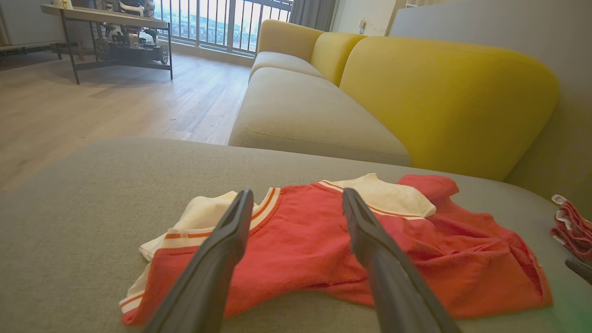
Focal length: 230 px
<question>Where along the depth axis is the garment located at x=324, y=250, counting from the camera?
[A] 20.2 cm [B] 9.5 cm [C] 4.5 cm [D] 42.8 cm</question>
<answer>A</answer>
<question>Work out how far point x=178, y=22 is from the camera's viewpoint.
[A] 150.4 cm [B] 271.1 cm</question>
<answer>B</answer>
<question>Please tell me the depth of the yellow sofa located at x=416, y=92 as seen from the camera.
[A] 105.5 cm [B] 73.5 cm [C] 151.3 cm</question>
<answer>B</answer>
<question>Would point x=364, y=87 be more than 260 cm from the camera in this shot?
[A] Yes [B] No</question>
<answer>B</answer>
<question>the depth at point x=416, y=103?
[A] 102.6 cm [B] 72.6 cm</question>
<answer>B</answer>
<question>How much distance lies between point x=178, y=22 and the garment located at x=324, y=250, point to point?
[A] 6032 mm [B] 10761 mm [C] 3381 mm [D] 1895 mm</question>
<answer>C</answer>
